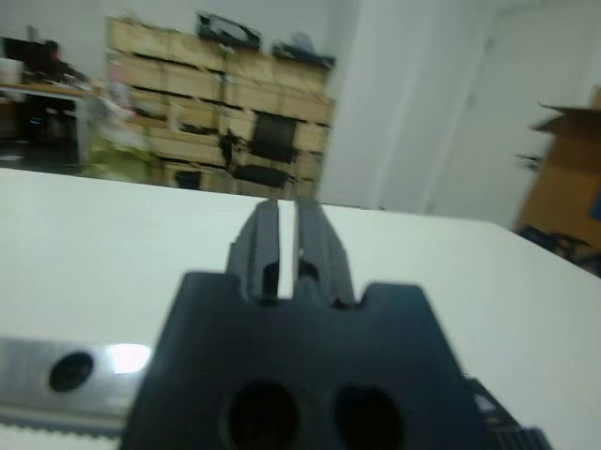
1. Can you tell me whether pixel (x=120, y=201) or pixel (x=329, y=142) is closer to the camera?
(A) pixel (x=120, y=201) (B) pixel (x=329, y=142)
A
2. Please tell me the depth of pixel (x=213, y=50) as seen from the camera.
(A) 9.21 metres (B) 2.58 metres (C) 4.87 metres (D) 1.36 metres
B
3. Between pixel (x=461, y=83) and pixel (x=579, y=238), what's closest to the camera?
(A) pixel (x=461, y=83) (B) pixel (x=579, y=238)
B
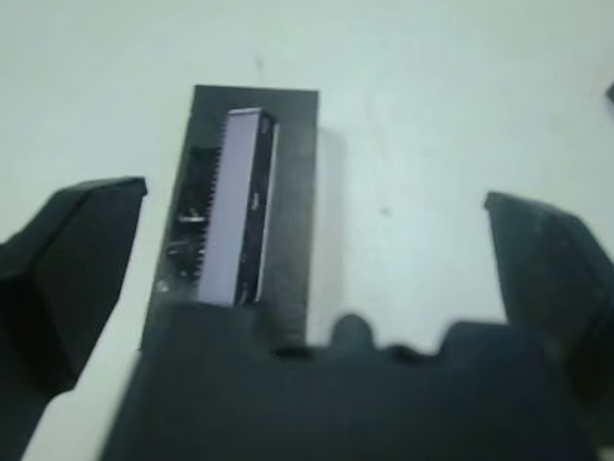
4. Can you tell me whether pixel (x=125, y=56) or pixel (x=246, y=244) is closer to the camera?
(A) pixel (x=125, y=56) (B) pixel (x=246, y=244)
B
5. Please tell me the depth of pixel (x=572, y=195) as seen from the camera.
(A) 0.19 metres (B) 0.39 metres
A
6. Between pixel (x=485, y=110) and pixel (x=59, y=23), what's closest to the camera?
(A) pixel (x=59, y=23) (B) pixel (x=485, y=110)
B
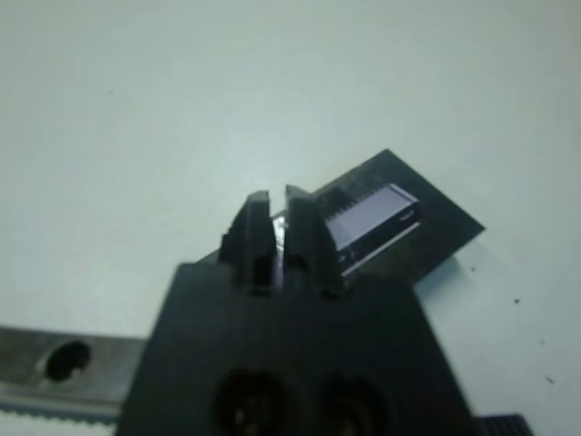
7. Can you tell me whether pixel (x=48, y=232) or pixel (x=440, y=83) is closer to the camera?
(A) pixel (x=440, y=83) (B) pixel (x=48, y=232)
B
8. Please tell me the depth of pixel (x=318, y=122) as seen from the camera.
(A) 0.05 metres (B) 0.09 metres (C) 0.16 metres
C
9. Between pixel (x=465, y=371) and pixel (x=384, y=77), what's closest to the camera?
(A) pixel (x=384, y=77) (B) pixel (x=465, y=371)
B
